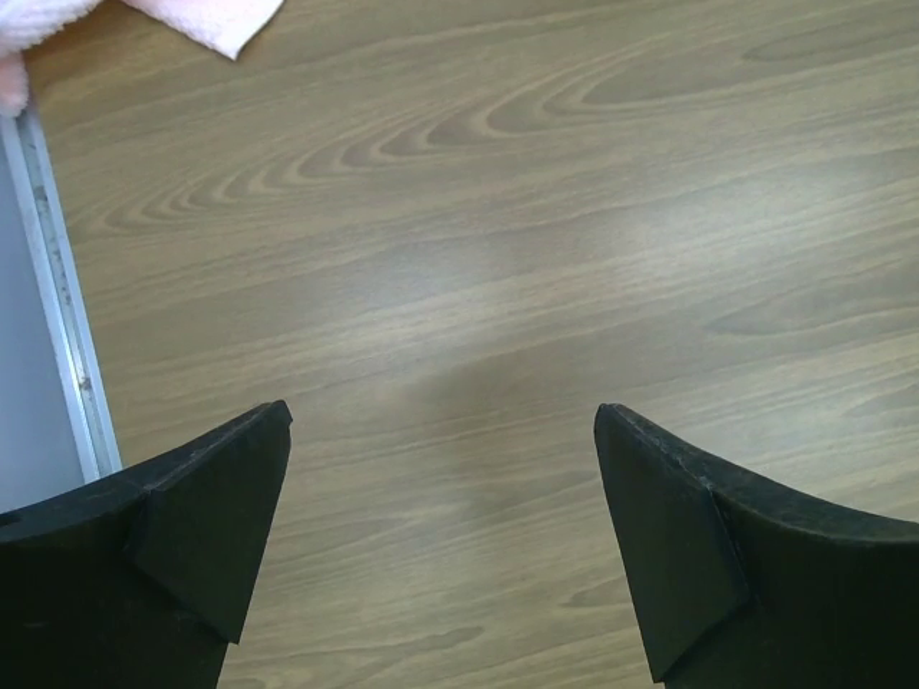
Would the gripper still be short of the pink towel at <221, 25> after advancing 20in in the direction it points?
No
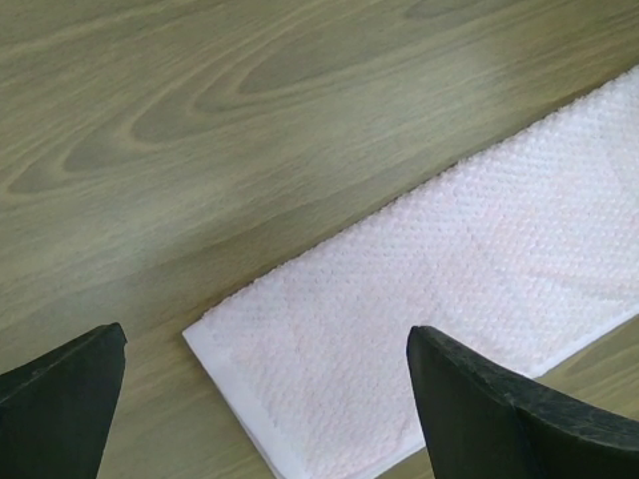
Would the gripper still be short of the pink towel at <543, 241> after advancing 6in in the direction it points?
No
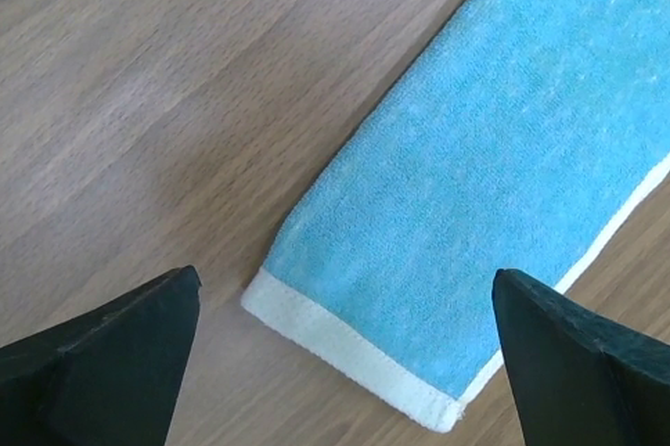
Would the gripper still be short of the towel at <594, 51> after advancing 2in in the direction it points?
Yes
